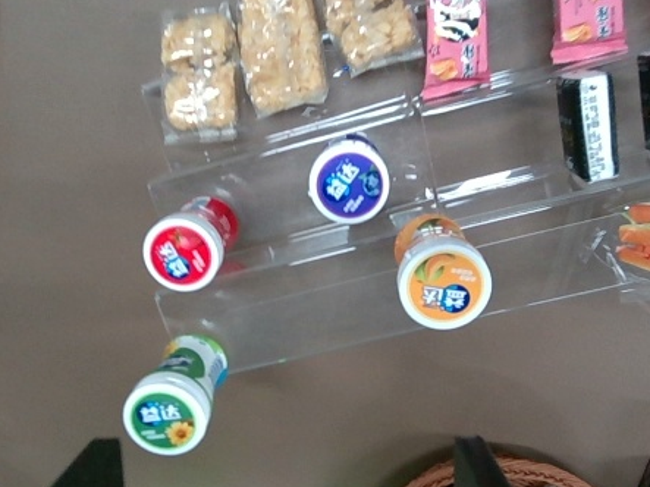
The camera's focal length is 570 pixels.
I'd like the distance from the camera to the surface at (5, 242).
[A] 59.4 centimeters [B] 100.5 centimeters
[A]
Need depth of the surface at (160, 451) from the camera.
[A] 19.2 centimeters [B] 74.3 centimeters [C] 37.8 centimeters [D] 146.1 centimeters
[C]
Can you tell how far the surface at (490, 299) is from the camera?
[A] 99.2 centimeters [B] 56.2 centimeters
[B]
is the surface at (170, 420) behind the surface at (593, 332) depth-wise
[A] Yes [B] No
[B]
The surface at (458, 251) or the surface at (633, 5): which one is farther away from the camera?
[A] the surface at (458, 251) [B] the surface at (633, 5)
[B]
